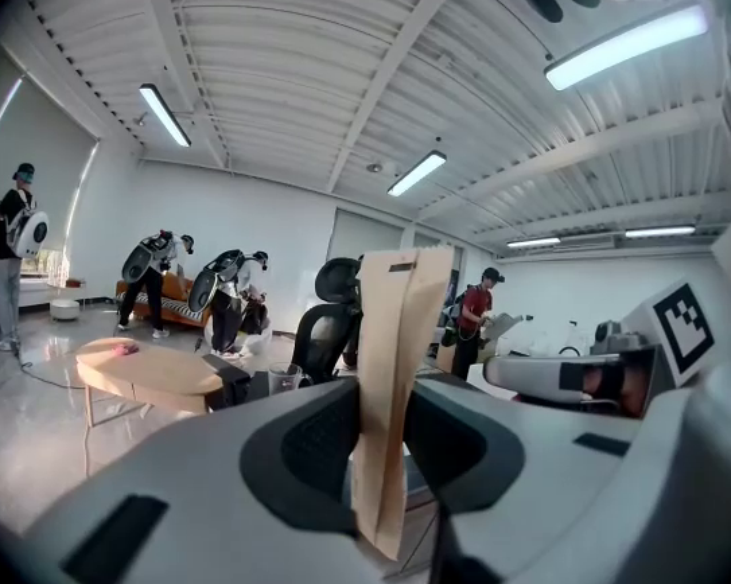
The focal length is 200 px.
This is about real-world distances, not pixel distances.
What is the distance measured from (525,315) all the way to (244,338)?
19.526 ft

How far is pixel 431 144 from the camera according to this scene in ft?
6.460

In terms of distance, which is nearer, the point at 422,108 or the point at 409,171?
the point at 422,108

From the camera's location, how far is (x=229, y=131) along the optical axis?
2092mm

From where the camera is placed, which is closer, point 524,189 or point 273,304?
point 524,189

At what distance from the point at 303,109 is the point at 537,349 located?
598.7 cm

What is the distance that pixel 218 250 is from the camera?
3.055 m

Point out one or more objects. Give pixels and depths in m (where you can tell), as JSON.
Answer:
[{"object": "packet", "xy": [405, 341]}, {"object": "cup", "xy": [284, 378], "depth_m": 0.445}]

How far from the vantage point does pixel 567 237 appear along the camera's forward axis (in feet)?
9.722

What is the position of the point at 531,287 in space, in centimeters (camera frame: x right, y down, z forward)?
(421.1, -7.8, 424.2)

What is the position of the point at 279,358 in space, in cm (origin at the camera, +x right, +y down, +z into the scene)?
(-112.8, 87.4, 252.1)

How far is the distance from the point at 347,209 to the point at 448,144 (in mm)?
2290

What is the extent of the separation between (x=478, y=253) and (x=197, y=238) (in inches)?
244.29

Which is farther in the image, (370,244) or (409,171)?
(370,244)

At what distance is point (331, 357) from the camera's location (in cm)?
104.4

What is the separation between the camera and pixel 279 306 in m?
3.500

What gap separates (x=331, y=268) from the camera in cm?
75.7

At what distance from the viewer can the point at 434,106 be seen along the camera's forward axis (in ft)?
4.675
